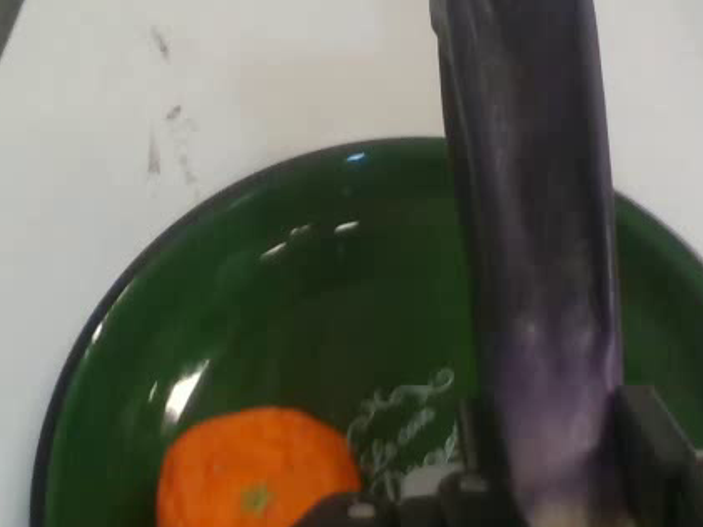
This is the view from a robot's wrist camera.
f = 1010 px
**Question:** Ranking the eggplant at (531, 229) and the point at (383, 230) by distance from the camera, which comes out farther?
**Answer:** The point at (383, 230)

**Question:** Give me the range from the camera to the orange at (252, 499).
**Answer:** 271 mm

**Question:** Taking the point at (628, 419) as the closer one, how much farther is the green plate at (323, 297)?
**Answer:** 177 mm

